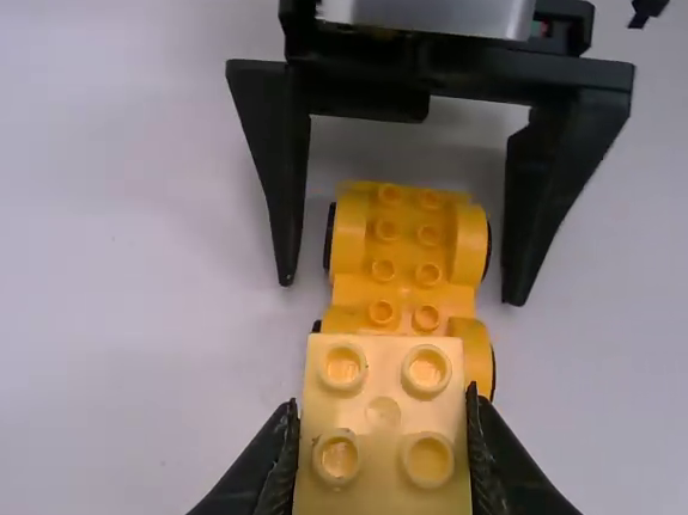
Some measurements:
* **measured distance the pale yellow square plastic block located at 383,453 to point 110,116:** 204 millimetres
* **sensor-to-point 121,188 distance:** 204 millimetres
* **point 542,83 farther than the pale yellow square plastic block located at 383,453 by:** 56 millimetres
